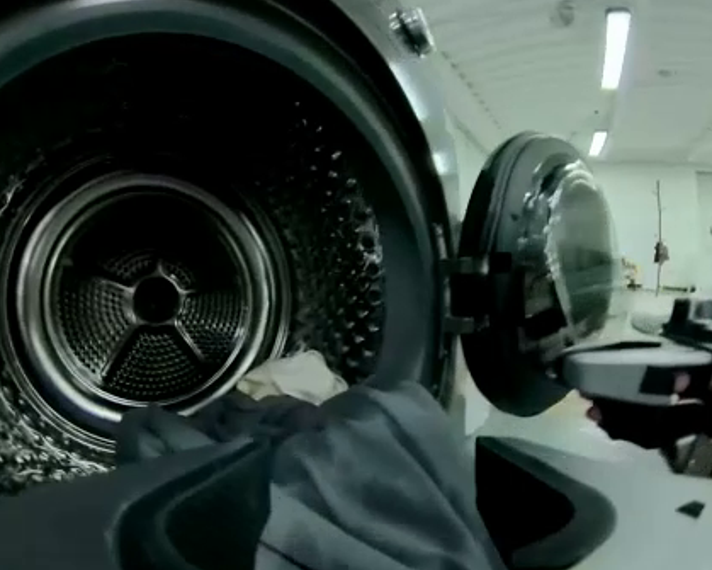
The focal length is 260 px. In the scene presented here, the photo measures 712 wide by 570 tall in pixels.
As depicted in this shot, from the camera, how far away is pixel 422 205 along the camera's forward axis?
9.91 inches

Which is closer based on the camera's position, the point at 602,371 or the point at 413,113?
the point at 602,371

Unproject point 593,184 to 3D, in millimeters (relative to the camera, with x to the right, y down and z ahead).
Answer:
(387, -181, 318)

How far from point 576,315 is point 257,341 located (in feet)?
2.004

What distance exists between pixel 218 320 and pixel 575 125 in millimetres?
5151

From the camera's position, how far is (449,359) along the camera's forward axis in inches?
11.34

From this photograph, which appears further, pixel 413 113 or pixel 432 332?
pixel 432 332

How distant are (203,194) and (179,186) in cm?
5.1

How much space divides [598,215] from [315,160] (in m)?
0.483

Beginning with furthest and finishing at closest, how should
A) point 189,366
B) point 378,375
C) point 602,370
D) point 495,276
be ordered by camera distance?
point 189,366
point 378,375
point 495,276
point 602,370

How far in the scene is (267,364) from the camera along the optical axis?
13.52 inches

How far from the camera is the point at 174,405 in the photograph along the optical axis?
0.437 m

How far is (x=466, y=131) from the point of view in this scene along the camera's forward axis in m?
3.252

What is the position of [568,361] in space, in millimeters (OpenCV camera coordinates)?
(139, 47, 131)

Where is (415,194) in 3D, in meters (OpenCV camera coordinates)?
(0.057, -0.089, 0.243)

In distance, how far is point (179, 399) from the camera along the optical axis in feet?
1.482

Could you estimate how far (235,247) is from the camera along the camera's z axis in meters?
0.566

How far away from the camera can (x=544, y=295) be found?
9.95 inches

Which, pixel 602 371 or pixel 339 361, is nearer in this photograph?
pixel 602 371

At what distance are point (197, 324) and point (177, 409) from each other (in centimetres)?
18.3

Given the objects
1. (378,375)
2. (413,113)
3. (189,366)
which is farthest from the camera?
(189,366)

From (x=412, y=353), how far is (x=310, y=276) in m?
0.358

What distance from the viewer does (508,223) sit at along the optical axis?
255mm
